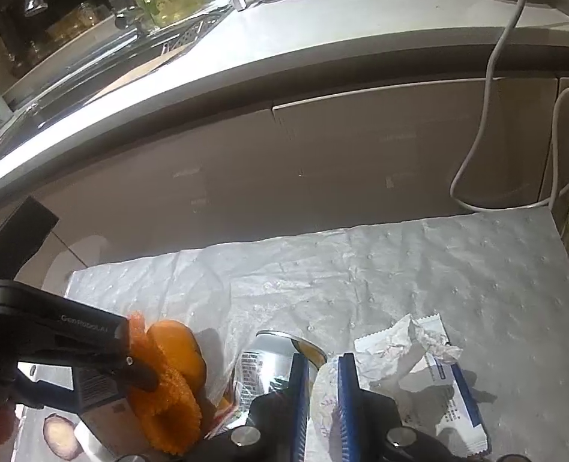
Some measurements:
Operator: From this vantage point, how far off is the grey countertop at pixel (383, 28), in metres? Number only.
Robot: 0.298
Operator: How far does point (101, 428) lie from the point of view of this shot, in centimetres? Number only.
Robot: 20.7
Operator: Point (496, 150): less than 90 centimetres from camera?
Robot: Yes.
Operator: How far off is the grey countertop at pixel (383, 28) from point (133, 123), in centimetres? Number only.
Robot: 28.1
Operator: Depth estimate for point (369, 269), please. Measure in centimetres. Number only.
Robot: 31.0
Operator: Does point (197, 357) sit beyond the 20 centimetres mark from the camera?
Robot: Yes.
